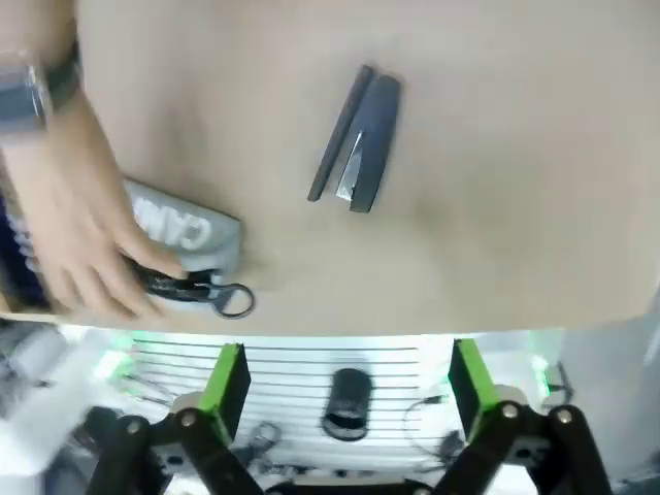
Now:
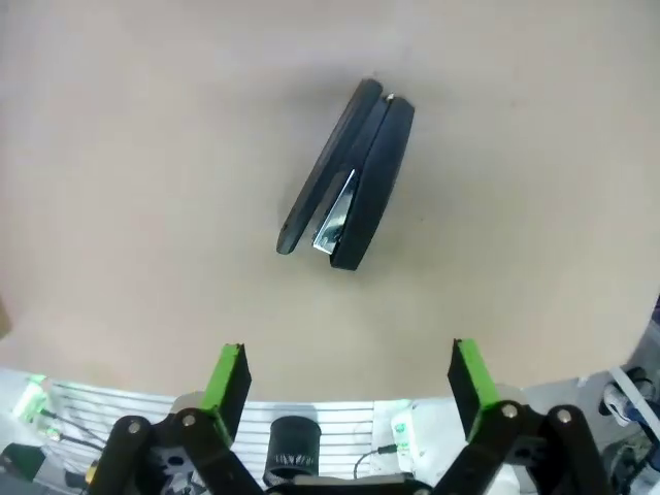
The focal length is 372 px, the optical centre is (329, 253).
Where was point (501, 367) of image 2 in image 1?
[517, 306]
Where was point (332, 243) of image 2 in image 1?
[349, 192]
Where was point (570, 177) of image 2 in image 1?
[554, 128]
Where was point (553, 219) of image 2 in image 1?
[543, 165]
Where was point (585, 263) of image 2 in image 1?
[584, 206]
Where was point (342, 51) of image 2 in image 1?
[345, 47]
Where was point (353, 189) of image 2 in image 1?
[360, 149]
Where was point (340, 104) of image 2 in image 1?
[349, 87]
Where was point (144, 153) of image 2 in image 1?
[209, 137]
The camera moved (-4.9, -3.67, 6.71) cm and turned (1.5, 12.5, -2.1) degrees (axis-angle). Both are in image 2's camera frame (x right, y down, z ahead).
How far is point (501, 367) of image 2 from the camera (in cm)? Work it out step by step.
Same point in image 1: (517, 306)
Lens distortion: too large to triangulate
Depth ≈ 31.1 cm
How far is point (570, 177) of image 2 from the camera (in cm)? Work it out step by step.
Same point in image 1: (554, 128)
Lens distortion: too large to triangulate
Depth ≈ 23.8 cm
